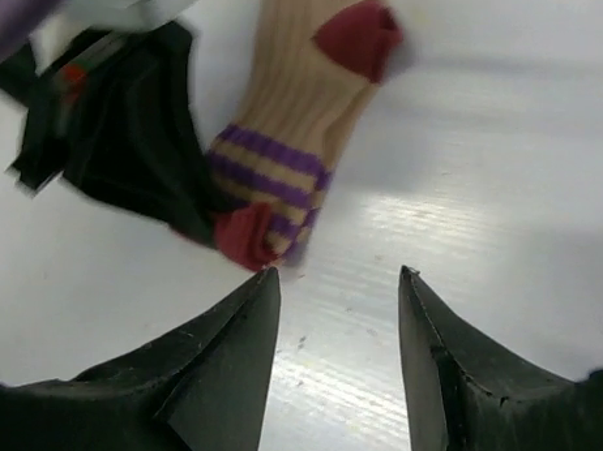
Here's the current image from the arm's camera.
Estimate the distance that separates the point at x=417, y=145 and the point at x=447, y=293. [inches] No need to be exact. About 3 in apart.
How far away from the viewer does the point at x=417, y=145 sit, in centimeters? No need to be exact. The depth is 27 cm.
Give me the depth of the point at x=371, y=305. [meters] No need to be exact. Around 0.27 m.
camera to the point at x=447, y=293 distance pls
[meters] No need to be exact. It's 0.25 m away.
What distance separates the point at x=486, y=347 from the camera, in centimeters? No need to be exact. 9 cm from the camera.
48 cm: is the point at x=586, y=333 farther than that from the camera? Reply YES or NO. NO.
